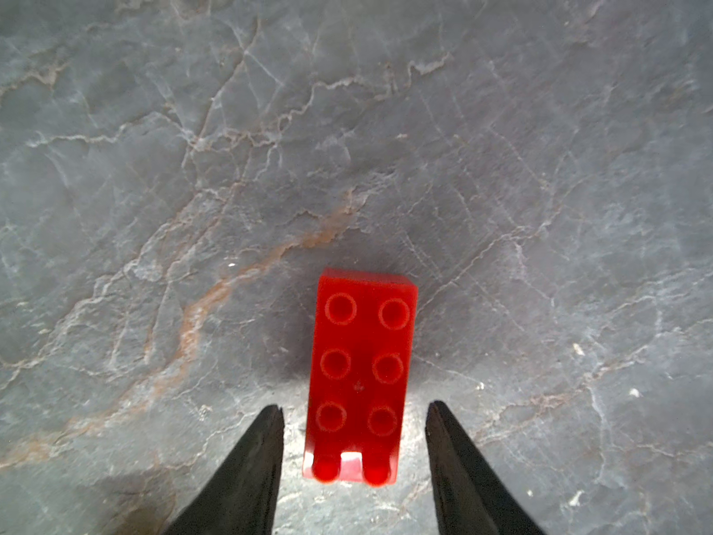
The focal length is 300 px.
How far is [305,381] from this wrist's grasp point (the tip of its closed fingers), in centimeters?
3.0

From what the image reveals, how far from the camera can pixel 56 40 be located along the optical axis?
0.329ft

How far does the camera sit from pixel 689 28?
0.352ft

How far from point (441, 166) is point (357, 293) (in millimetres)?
55

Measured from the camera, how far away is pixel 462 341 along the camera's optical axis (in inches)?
4.64

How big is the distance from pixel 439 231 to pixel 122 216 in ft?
0.38

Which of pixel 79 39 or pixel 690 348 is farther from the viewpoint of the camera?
pixel 690 348

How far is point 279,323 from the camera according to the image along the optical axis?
0.376 ft

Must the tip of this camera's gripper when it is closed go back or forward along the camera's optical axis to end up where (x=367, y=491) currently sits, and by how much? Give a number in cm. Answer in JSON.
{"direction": "forward", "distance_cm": 2.7}

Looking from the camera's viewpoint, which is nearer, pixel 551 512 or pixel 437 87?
pixel 437 87

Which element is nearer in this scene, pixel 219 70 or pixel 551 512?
pixel 219 70

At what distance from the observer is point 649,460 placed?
0.13 m

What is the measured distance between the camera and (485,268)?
0.12 metres

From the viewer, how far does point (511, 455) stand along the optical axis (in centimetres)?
12.4

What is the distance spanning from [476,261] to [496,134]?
0.144ft

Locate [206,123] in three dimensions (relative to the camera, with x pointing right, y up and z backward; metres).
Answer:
(-0.054, 0.048, -0.105)

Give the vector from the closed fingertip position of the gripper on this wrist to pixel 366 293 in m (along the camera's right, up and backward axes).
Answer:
(0.003, 0.041, 0.004)

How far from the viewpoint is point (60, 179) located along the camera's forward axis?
0.10 meters

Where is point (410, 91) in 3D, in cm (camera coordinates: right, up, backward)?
(1.9, 5.9, -10.6)

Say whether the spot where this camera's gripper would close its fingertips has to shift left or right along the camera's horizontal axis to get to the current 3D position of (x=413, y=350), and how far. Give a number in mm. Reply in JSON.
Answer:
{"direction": "right", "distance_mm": 22}

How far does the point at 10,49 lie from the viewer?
100 mm

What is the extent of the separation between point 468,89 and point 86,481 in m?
0.20

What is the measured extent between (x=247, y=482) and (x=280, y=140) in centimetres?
9.6

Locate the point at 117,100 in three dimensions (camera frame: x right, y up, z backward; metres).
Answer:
(-0.084, 0.055, -0.103)

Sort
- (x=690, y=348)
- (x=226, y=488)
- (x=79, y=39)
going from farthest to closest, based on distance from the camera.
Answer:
1. (x=690, y=348)
2. (x=79, y=39)
3. (x=226, y=488)

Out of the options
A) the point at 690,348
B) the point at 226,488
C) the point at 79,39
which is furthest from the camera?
the point at 690,348
